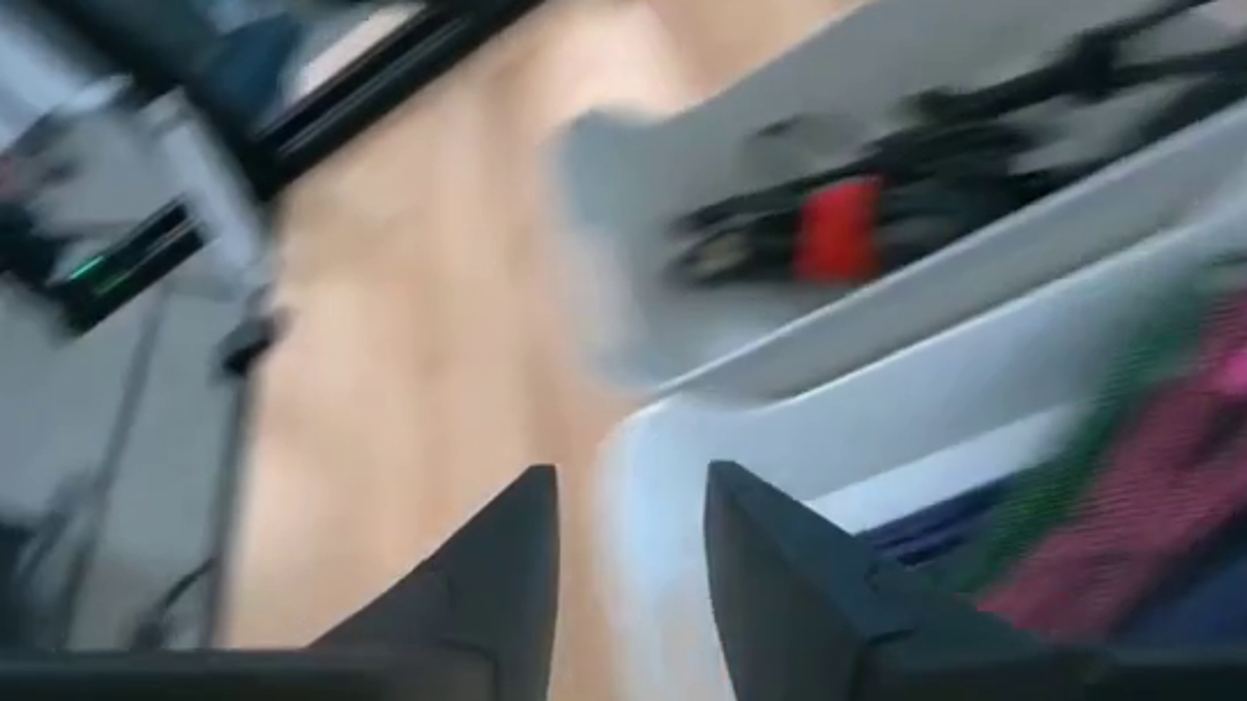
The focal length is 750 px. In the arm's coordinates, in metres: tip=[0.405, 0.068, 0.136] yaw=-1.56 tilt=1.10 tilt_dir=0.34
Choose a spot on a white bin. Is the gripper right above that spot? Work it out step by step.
White bin: pixel (989, 12)
Where the gripper would land: (881, 697)
Gap right in the picture: about 0.098 m
Gap up in the picture: about 0.213 m
Picture right, in the arm's axes = (cos(yaw), sin(yaw)) = (cos(-1.56), sin(-1.56)) = (0.011, -1.000)
Picture up, in the arm's axes = (-sin(yaw), cos(yaw)) = (1.000, 0.011)
Move = gap right * picture right + gap up * picture up = 0.098 * (0.011, -1.000) + 0.213 * (1.000, 0.011) = (0.214, -0.096) m
Target = tip + move = (0.405, 0.068) + (0.214, -0.096) = (0.619, -0.028) m
Distance to move = sqrt(0.214^2 + (-0.096)^2) = 0.235 m
Lined up (within 0.02 m)? 0.235 >= 0.02, so no
